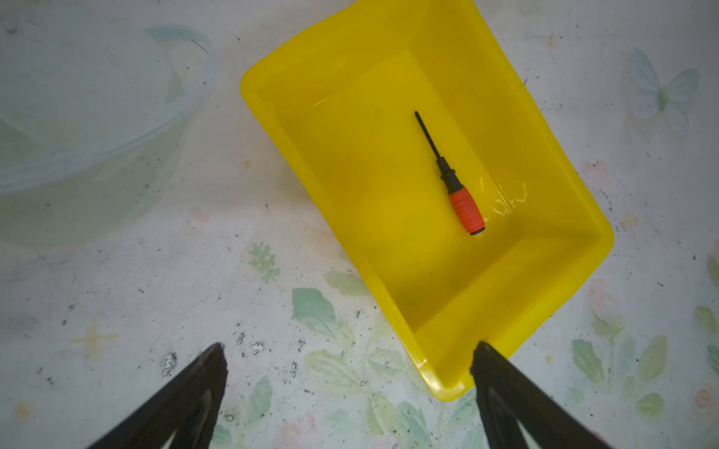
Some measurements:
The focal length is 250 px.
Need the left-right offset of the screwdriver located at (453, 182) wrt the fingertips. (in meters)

right 0.099

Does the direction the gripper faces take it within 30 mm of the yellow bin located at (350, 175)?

yep

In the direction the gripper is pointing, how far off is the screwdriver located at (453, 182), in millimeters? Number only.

163

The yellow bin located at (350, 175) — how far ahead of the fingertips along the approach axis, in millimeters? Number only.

166

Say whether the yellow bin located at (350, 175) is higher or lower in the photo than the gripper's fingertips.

higher

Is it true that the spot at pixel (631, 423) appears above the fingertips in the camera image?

nope

